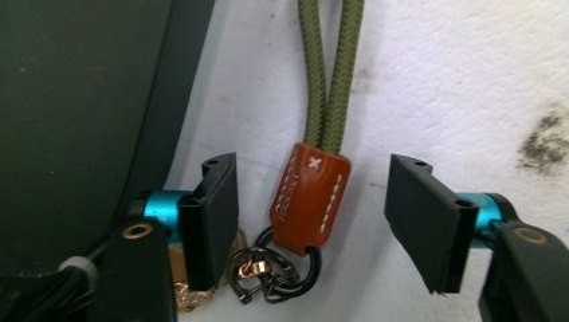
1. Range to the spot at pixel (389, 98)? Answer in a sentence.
The camera is 4.2 in from the spot at pixel (389, 98).
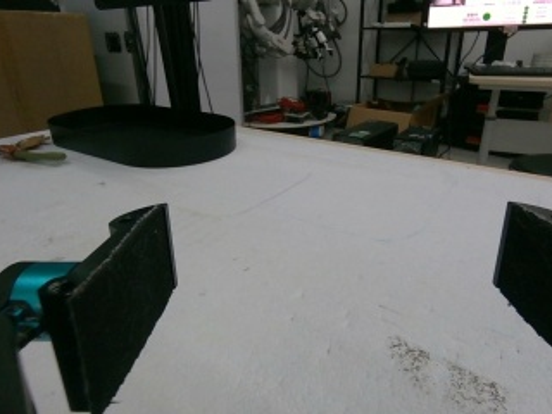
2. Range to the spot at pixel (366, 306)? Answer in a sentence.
The camera is 8.0 in from the spot at pixel (366, 306).
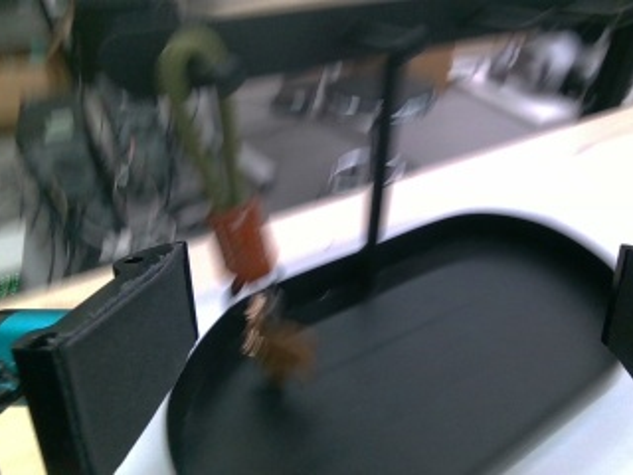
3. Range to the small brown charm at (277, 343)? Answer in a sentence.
The camera is 9.0 in from the small brown charm at (277, 343).
